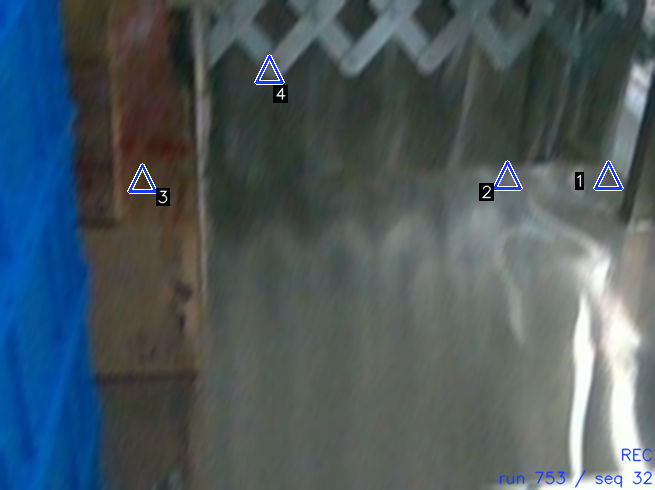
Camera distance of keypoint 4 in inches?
Approximately 55.5 in.
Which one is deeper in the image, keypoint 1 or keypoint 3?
Keypoint 1 is the more distant one.
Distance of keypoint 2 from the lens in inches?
Somewhere near 58.8 in.
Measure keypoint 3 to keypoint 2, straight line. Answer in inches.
approx 25.6 in
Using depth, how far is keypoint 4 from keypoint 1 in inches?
The distance is about 20.2 in.
